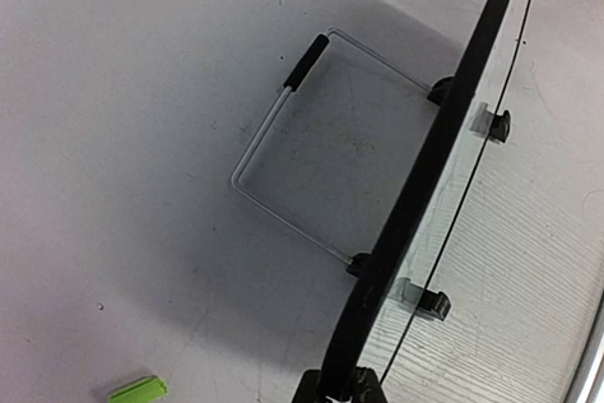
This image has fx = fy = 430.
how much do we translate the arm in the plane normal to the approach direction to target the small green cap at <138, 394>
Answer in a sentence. Adjust 13.0 cm left and 14.1 cm down.
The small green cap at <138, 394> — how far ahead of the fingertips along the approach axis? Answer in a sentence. I'd say 7.8 cm.
